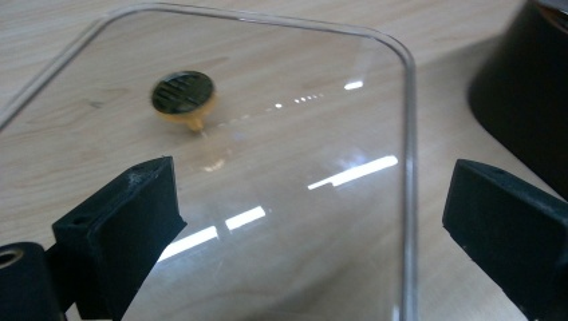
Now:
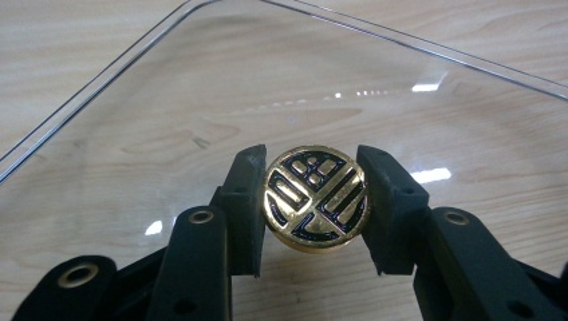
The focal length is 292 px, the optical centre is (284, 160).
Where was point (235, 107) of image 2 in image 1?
[124, 75]
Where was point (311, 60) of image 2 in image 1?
[187, 31]
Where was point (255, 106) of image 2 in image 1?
[140, 71]
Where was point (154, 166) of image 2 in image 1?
[57, 128]
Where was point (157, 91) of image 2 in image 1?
[56, 77]
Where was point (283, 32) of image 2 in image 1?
[164, 16]
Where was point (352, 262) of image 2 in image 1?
[220, 157]
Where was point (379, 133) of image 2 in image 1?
[242, 70]
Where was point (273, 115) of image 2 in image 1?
[156, 75]
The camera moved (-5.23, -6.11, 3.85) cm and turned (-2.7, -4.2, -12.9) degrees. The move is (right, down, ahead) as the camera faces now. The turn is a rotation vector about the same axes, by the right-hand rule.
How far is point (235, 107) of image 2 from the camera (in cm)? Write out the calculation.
Same point in image 1: (124, 75)
Lens distortion: small
Corrected for the turn = (124, 75) rotated by (2.7, 4.2, 12.9) degrees = (172, 32)
Disparity in y = 32 - 107 = -75 px
Pixels from centre = 32 - 160 = -128 px
Depth = (focal length * move down - pixels from centre * move ahead) / disparity = (292 * (-6.11) - (-128) * 3.85) / (-75) = (-1784.12 - (-492.8)) / (-75) = -1291.32 / (-75) = 17.2 cm
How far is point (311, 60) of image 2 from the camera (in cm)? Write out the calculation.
Same point in image 1: (187, 31)
Lens distortion: small
Corrected for the turn = (187, 31) rotated by (2.7, 4.2, 12.9) degrees = (241, 0)
Disparity in x = 241 - 311 = -70 px
Pixels from centre = 241 - 284 = -43 px
Depth = (focal length * move right - pixels from centre * move ahead) / disparity = (292 * (-5.23) - (-43) * 3.85) / (-70) = (-1527.16 - (-165.55)) / (-70) = -1361.61 / (-70) = 19.5 cm
